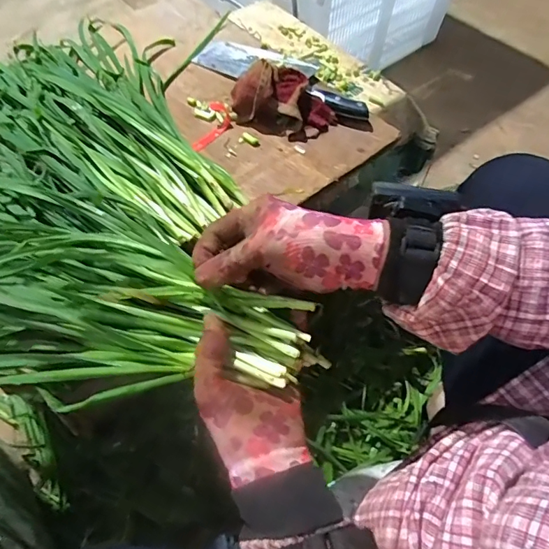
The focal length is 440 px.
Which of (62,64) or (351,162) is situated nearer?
(351,162)

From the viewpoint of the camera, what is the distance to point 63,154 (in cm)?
49.4

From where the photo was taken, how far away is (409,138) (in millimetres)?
684

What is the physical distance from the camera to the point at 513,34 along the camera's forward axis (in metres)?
1.42

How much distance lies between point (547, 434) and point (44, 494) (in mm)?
680

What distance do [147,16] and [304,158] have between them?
0.43 m

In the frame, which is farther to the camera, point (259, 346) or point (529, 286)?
point (259, 346)

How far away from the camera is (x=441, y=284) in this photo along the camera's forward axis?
11.94 inches

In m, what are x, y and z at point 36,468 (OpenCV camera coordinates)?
(-0.380, 0.310, 0.700)

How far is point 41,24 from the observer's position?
1.51m

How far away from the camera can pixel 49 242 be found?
407mm

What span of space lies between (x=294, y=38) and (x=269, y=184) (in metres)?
0.34

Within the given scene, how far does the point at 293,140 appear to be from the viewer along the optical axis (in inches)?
22.15

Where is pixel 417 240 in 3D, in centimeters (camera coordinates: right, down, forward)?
(10.1, -2.4, 31.1)

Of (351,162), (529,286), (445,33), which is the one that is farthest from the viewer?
(445,33)

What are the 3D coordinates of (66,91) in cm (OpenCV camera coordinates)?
(-26.6, -23.4, 56.1)

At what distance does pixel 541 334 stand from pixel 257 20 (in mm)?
693

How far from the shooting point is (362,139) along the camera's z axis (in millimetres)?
563

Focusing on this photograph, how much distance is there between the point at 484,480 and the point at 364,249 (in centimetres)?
18.1

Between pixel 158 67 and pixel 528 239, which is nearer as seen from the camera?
pixel 528 239

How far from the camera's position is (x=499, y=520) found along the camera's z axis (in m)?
0.25

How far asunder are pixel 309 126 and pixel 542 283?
35.9 centimetres

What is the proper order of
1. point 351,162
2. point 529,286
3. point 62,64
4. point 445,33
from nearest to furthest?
point 529,286 < point 351,162 < point 62,64 < point 445,33
